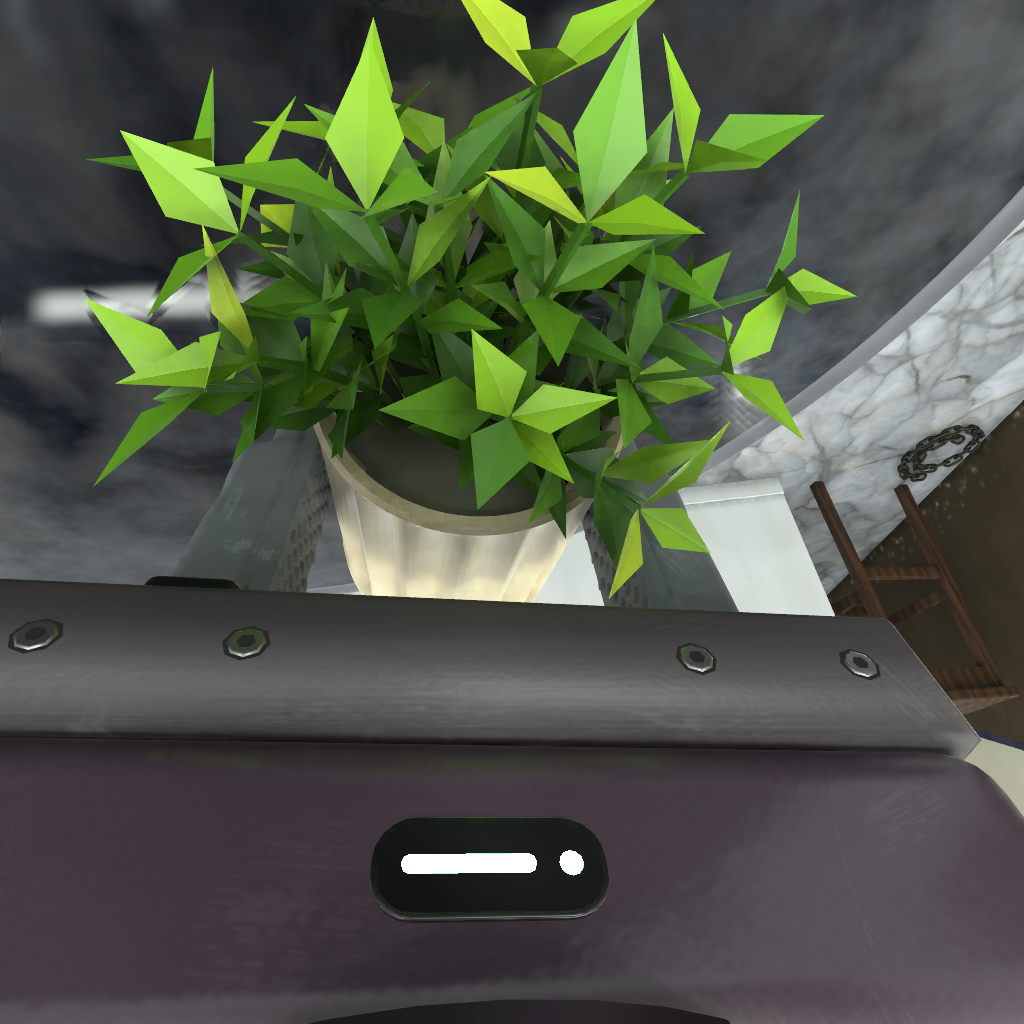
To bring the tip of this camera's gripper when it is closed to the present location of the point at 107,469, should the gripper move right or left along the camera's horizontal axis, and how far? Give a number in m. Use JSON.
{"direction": "left", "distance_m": 0.039}

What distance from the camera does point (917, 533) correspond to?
182.5 centimetres

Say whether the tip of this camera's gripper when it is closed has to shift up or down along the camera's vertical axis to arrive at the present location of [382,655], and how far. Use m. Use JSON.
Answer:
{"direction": "down", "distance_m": 0.035}

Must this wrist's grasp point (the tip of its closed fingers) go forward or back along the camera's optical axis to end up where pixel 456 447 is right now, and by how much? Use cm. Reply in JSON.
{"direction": "back", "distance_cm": 5.7}

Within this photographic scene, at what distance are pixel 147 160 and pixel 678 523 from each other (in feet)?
0.275

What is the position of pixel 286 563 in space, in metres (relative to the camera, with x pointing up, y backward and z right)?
(-0.008, -0.103, -0.036)

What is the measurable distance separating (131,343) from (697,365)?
0.285 ft

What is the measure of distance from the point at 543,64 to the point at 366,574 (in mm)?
119

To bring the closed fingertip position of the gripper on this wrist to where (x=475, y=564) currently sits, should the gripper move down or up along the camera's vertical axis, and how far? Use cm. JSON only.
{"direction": "down", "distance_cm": 3.0}

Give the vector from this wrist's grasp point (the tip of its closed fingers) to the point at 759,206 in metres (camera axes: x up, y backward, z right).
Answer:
(0.072, -0.032, 0.087)

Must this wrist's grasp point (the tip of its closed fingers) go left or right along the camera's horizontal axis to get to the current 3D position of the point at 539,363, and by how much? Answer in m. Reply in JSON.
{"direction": "right", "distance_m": 0.017}

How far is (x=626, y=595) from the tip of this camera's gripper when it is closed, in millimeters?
67

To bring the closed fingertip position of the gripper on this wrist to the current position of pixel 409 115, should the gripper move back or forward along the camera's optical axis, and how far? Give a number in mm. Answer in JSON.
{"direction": "back", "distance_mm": 62}

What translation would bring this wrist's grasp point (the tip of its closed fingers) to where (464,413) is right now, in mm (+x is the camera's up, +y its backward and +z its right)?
(-6, 72, 6)

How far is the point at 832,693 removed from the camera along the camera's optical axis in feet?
0.241

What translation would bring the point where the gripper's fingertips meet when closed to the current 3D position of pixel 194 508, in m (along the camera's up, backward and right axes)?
(-0.018, -0.123, -0.128)

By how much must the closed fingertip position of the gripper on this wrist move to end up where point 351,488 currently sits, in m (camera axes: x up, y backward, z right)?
(-0.015, 0.043, -0.017)

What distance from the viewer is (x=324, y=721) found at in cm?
6.2

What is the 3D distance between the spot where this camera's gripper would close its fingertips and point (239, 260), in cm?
8.8

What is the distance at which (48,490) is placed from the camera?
0.857 ft
